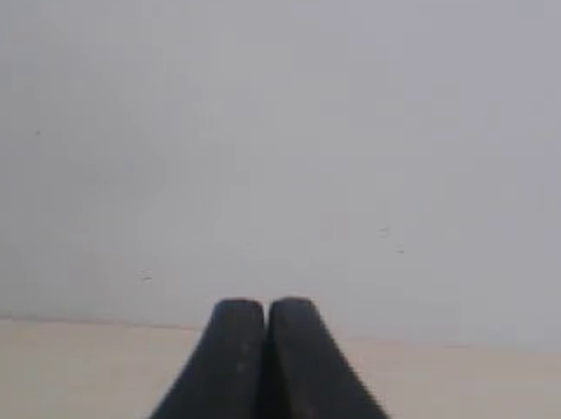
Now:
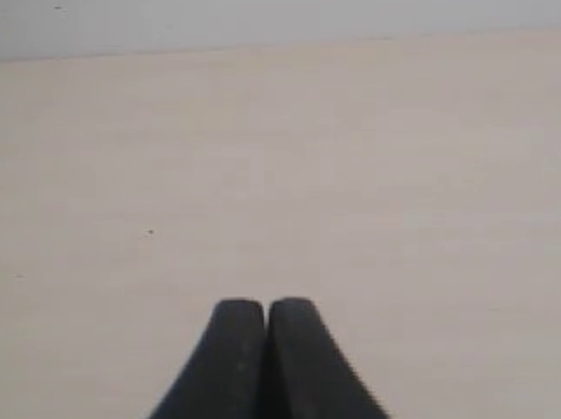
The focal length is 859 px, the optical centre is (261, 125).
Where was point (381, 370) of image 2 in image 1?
out of view
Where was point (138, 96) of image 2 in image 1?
hidden
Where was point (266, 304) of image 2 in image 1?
on the gripper
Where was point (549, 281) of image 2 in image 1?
out of view
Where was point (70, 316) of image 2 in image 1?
out of view
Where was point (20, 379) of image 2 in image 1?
out of view
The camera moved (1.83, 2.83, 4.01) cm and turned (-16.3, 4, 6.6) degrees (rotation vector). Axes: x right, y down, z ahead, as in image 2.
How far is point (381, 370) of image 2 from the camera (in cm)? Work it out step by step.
Same point in image 1: out of view, so can't triangulate
Estimated depth ≈ 38.7 cm
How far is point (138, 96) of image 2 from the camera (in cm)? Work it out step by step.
Same point in image 1: hidden, so can't triangulate
Estimated depth ≈ 62.4 cm
